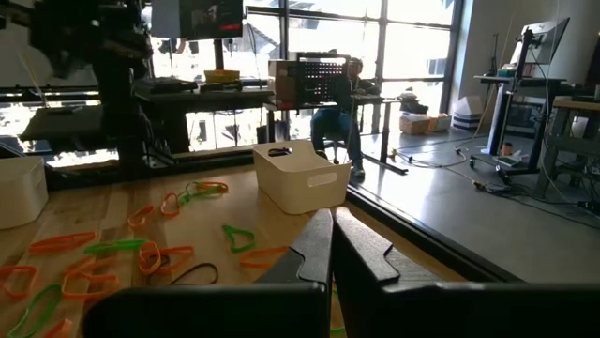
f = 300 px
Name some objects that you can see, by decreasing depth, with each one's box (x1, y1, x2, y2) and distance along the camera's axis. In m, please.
- black monitor: [511, 18, 570, 65]; 2.666 m
- cardboard box: [268, 60, 296, 102]; 2.397 m
- wooden workbench: [0, 166, 463, 337]; 0.527 m
- white plastic bin: [253, 141, 351, 214]; 0.500 m
- orange rubber band: [128, 205, 155, 231]; 0.493 m
- white plastic bin: [0, 157, 48, 229]; 0.467 m
- orange rubber band: [29, 232, 96, 254]; 0.427 m
- green rubber band: [84, 239, 147, 254]; 0.422 m
- orange rubber band: [140, 246, 194, 275]; 0.411 m
- orange rubber band: [240, 246, 288, 269]; 0.401 m
- orange rubber band: [0, 266, 38, 300]; 0.371 m
- orange rubber band: [62, 257, 120, 300]; 0.370 m

